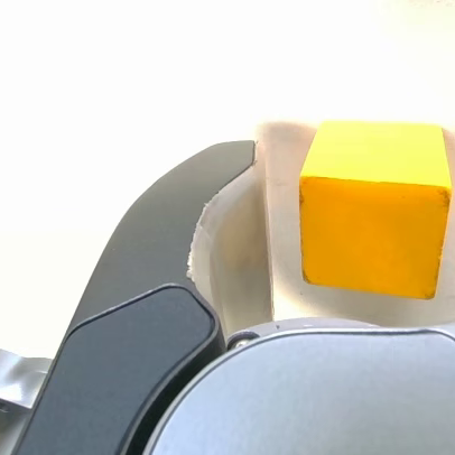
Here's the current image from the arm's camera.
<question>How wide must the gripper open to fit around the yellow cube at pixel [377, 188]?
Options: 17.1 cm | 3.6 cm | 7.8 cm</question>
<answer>3.6 cm</answer>
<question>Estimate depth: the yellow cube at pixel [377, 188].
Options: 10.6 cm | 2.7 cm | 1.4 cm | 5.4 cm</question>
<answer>10.6 cm</answer>
